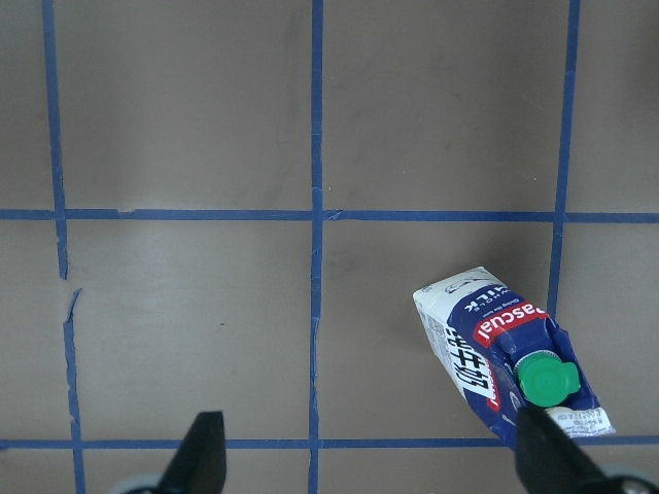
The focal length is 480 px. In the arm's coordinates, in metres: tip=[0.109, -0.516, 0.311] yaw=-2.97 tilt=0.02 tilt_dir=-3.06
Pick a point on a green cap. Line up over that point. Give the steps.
Green cap: at (548, 380)
Spot straight below the gripper: (338, 276)
Gap right in the image ≈ 0.122 m
Gap up in the image ≈ -0.037 m
Image right, in the arm's axes = (cos(yaw), sin(yaw)) = (cos(-2.97), sin(-2.97)) = (-0.985, -0.171)
Image up, in the arm's axes = (-sin(yaw), cos(yaw)) = (0.171, -0.985)
Move = gap right * image right + gap up * image up = 0.122 * (-0.985, -0.171) + (-0.037) * (0.171, -0.985) = (-0.126, 0.016) m
Target = tip + move = (0.109, -0.516) + (-0.126, 0.016) = (-0.017, -0.500) m
Length of the move = sqrt((-0.126)^2 + 0.016^2) = 0.127 m
Already lined up (within 0.02 m)? 0.127 >= 0.02, so no
